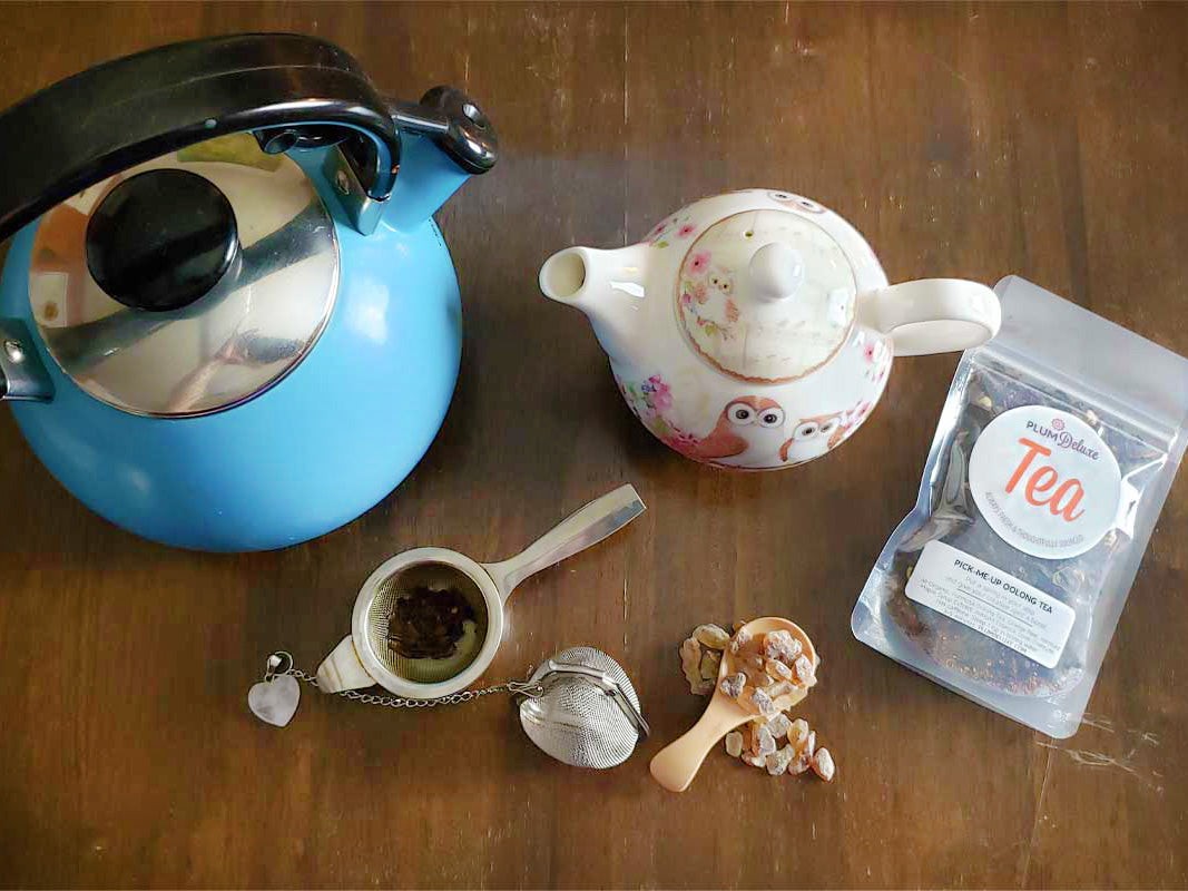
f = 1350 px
Q1. How far are the wooden scoop at <723, 714> and the mesh tea strainer spoon at <453, 604> from each other?
A) 114 mm B) 56 mm
A1. A

Q2. i need the depth for the white ceramic teapot
A) 460 mm B) 102 mm C) 217 mm
A2. A

Q3. I want to know how far the infuser chain is from the camera.
A) 528 mm B) 919 mm
A3. A

Q4. Is the spot at pixel <992, 25> farther from the camera than the spot at pixel <578, 711>, or is it the other way around?
A) the spot at pixel <992, 25> B) the spot at pixel <578, 711>
A4. A

Q5. How far away does the wooden scoop sit from the point where this was shot?
A) 522 mm B) 266 mm
A5. A

Q6. dist the white ceramic teapot at <758, 324> to the infuser chain at <290, 669>?
A) 397 mm B) 228 mm
A6. B

Q7. How far would I have to move to get from the spot at pixel <578, 711> to the spot at pixel <992, 25> in a straight line?
A) 171 mm B) 352 mm
A7. B

Q8. Range to the mesh tea strainer spoon?
A) 358 mm B) 532 mm C) 789 mm D) 242 mm
A8. B

